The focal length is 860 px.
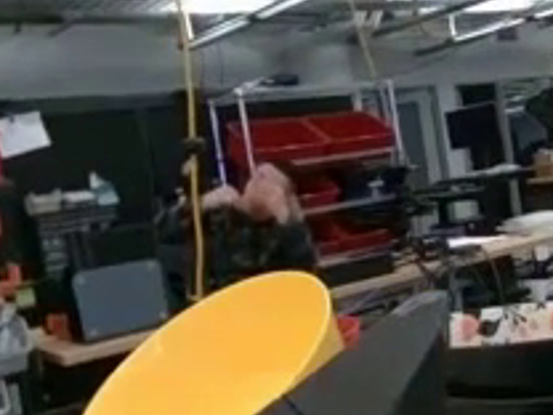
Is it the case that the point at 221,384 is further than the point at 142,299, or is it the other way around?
the point at 142,299

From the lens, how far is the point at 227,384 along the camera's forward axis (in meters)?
0.410

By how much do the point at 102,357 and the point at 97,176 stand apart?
8.594ft

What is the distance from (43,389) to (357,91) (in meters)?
3.136

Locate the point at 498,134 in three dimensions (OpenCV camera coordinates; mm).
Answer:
(1373, -454, 5207)

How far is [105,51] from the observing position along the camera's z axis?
16.979 feet

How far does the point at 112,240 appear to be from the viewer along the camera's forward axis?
8.460 ft

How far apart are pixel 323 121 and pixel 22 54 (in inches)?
64.03

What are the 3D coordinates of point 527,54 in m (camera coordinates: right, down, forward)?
(1.631, -1.002, 5.418)

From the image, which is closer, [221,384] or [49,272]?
[221,384]

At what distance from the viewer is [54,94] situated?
5.065 m

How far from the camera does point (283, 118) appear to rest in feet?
16.407

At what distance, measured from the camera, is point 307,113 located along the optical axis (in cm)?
525.2

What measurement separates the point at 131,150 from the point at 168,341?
4.789 m

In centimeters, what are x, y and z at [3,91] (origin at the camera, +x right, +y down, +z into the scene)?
(-138.2, -61.9, 499.7)

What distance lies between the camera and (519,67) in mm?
5412

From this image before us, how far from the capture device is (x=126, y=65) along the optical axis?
5.194 m

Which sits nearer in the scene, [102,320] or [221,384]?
[221,384]

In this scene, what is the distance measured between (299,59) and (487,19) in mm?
1199

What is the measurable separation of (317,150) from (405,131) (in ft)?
2.035

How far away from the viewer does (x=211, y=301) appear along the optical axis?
1.394 ft
